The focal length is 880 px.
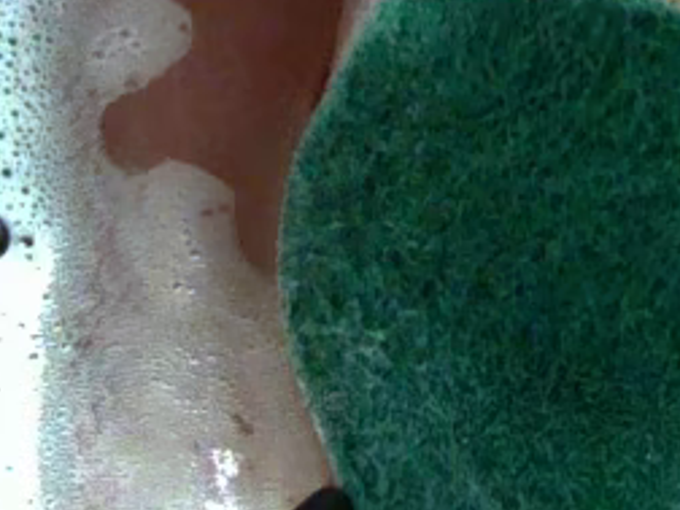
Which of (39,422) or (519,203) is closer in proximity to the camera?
(519,203)

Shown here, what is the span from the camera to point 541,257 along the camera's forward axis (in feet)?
0.28

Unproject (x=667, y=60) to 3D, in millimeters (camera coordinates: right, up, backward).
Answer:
(31, 19, -80)

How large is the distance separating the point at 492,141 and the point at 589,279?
0.055 feet

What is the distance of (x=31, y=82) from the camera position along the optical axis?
9.7 cm

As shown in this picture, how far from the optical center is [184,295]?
0.325 ft

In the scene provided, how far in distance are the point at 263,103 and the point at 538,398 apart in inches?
1.62

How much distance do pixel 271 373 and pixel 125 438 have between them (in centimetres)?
1.8

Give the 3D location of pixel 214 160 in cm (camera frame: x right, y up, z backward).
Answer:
(-1.2, 1.0, -9.5)

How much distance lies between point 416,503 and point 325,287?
0.03 meters

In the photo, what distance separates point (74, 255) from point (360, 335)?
0.102 ft

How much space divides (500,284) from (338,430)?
0.081ft

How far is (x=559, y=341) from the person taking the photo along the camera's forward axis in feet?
0.29

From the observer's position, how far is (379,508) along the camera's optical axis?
0.322 feet

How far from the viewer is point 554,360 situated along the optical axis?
0.09m

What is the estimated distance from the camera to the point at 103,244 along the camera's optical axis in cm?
9.9

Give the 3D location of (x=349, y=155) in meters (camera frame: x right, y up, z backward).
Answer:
(0.001, 0.010, -0.090)

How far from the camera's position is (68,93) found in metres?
0.10

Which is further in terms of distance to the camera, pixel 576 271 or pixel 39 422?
pixel 39 422

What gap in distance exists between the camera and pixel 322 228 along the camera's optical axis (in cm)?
9.3
